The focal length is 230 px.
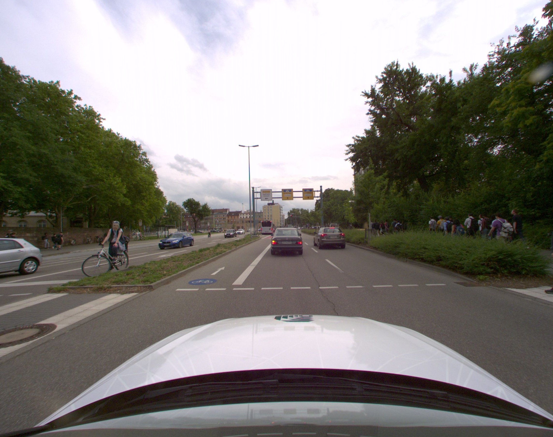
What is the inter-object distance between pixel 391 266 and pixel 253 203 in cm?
2978

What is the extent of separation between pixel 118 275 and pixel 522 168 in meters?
21.5

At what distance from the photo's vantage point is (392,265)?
8250mm

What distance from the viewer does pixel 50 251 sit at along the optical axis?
34.1 feet

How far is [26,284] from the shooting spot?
7187 millimetres

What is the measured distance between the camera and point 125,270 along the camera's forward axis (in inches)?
325

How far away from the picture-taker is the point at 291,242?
438 inches

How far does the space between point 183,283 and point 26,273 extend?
811 centimetres

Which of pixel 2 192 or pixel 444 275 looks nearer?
pixel 444 275

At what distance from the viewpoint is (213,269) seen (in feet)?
27.6

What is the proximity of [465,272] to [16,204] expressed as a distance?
36165 millimetres

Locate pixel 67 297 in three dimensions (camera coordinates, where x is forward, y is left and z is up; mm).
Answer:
(5241, 4451, -1678)

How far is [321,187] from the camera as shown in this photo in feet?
121

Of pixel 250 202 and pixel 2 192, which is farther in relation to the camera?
pixel 250 202

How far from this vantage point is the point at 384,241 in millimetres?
11278

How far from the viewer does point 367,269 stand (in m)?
7.71

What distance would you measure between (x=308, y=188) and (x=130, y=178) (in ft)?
81.1

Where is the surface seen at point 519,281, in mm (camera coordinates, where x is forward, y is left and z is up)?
(5251, -5868, -1502)

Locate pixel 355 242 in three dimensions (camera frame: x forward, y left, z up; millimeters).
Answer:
(17261, -6006, -1824)

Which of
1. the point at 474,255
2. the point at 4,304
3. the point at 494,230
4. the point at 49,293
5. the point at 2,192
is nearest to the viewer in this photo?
the point at 4,304

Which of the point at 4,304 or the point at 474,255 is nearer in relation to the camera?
the point at 4,304

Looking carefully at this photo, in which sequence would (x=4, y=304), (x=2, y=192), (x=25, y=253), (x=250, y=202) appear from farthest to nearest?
(x=250, y=202) > (x=2, y=192) > (x=25, y=253) > (x=4, y=304)

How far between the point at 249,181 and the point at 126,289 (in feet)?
87.3
